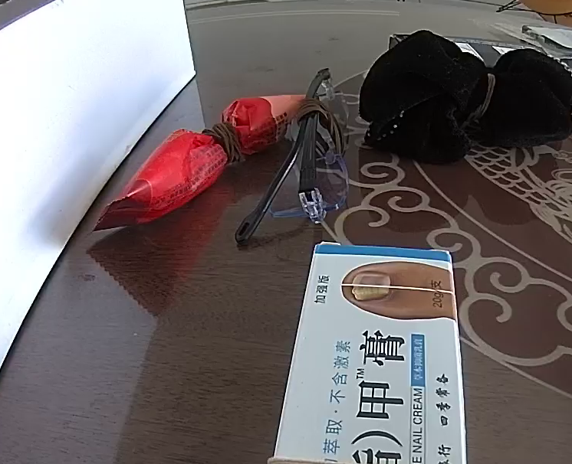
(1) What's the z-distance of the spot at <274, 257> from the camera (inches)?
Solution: It's about 6.9 in away.
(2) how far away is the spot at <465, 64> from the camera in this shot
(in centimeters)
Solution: 20.1 cm, roughly.
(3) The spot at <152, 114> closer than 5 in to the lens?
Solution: no
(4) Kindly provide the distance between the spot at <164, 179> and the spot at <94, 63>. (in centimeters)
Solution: Straight line: 8.6 cm.
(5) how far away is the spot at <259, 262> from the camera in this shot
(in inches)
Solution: It's roughly 6.9 in from the lens.
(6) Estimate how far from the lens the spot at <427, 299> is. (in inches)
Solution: I'd estimate 4.8 in.
